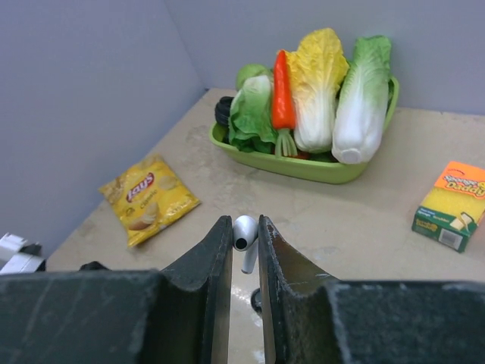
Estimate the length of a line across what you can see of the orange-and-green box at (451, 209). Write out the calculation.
Real span ~ 12.5 cm
Opposite edges: (436, 240), (473, 166)
Span in the image = sqrt((473 - 436)**2 + (240 - 166)**2) = 83 px
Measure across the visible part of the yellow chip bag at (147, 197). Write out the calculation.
Real span ~ 16.4 cm
Opposite edges: (118, 218), (178, 177)
Span in the image = sqrt((178 - 118)**2 + (218 - 177)**2) = 73 px
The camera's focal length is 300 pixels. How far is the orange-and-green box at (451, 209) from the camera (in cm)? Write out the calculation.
Distance = focal length * real span / span in the image = 300 * 12.5 / 83 = 45.2 cm
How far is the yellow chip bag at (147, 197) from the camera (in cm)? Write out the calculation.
Distance = focal length * real span / span in the image = 300 * 16.4 / 73 = 67.4 cm
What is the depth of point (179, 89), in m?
0.903
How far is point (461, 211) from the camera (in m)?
0.405
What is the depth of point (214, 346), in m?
0.068
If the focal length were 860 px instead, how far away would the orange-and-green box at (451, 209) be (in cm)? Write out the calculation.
Distance = focal length * real span / span in the image = 860 * 12.5 / 83 = 129.5 cm
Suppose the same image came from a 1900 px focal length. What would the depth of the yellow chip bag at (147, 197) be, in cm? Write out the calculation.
Distance = focal length * real span / span in the image = 1900 * 16.4 / 73 = 426.8 cm
